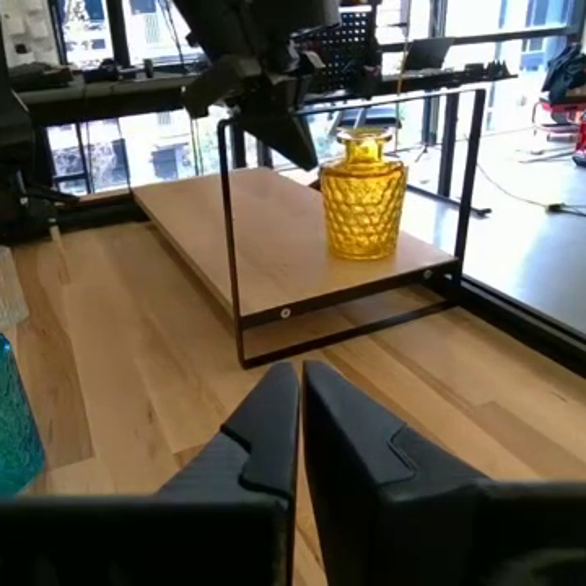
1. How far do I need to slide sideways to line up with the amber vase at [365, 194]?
Right 8.4 centimetres
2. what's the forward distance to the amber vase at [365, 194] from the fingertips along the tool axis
About 33.8 centimetres
